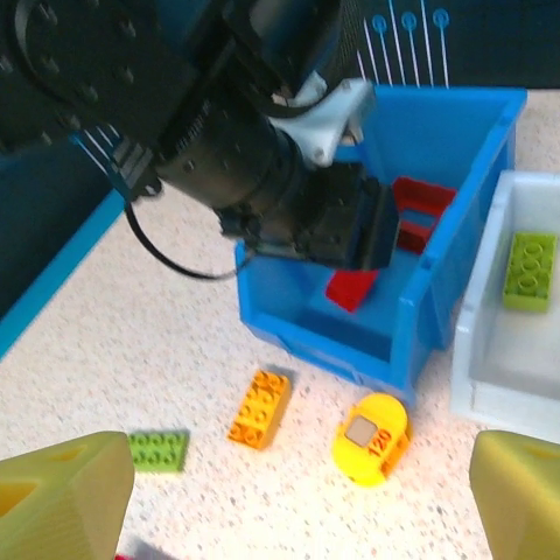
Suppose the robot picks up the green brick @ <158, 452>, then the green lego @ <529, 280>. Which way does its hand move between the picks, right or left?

right

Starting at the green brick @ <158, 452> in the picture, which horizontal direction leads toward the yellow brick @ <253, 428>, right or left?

right

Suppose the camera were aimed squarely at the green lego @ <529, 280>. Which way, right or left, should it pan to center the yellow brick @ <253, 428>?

left

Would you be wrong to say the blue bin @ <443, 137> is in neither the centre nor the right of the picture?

yes

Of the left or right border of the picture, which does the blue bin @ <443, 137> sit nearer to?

right

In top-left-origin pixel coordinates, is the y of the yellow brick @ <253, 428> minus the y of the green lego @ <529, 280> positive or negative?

positive

